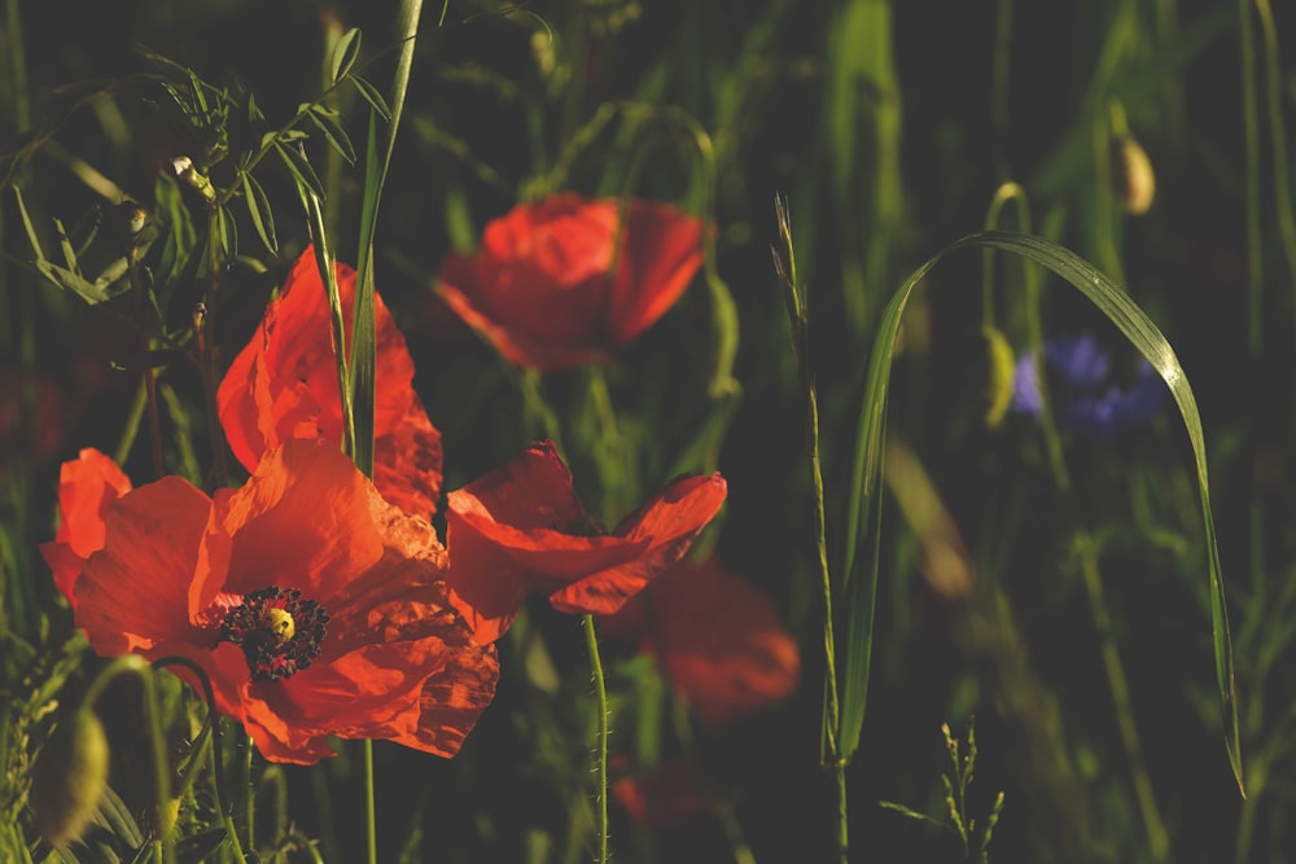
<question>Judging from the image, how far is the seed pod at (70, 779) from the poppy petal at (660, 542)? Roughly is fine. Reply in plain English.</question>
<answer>It's about 111 mm.</answer>
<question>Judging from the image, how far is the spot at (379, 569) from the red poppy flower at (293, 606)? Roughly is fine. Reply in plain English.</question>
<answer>It's about 23 mm.</answer>
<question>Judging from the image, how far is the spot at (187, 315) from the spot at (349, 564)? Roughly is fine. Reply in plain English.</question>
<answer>It's about 57 mm.</answer>
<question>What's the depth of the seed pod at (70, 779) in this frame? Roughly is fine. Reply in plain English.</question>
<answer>Maybe 344 mm.</answer>
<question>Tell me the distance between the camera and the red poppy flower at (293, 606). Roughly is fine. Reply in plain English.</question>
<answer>Approximately 411 mm.</answer>
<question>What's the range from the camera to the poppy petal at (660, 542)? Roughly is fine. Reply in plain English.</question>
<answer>The depth is 401 mm.</answer>
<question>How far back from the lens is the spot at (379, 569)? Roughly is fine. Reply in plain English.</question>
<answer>About 398 mm from the camera.</answer>
